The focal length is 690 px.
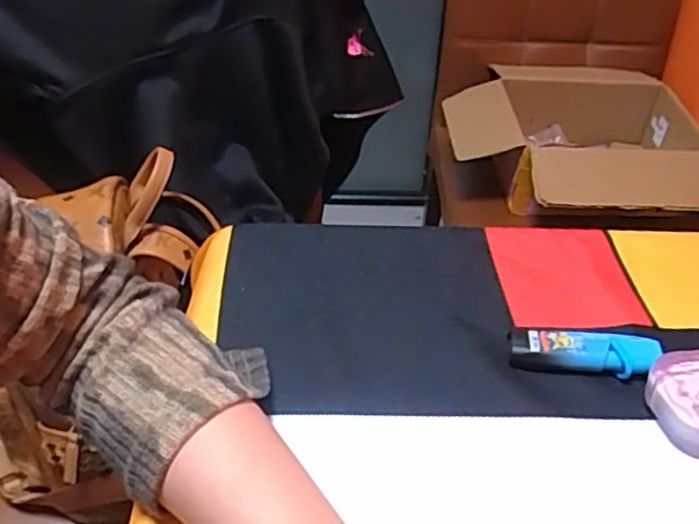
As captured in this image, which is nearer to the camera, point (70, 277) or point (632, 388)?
point (70, 277)

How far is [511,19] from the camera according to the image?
121.9 cm

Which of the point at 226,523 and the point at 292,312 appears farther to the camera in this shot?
the point at 292,312

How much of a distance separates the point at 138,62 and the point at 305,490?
61.9 cm

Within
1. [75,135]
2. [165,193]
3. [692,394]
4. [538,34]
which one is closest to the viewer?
[692,394]

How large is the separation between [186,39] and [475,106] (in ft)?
1.539

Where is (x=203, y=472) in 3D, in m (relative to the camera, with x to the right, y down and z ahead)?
(-0.056, 0.081, 0.272)

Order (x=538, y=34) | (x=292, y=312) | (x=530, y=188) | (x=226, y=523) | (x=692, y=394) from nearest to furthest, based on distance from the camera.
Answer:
(x=226, y=523)
(x=692, y=394)
(x=292, y=312)
(x=530, y=188)
(x=538, y=34)

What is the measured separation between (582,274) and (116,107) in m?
0.558

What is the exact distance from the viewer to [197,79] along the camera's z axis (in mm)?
806

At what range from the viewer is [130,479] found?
0.955ft

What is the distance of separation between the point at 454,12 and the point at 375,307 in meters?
0.995

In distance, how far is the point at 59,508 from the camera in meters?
0.616

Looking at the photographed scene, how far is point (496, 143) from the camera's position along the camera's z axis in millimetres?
984

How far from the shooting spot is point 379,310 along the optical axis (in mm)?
419

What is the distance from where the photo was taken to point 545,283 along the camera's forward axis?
0.439 metres

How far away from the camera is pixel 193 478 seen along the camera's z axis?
27.3 cm

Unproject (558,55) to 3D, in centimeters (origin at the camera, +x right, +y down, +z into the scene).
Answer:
(37.6, -37.2, 123.2)

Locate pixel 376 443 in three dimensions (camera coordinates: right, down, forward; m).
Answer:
(0.014, 0.094, 0.358)

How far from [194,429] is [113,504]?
1.201 ft

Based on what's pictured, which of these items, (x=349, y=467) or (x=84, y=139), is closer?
(x=349, y=467)

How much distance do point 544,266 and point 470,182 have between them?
24.48 inches

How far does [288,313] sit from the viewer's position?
415mm
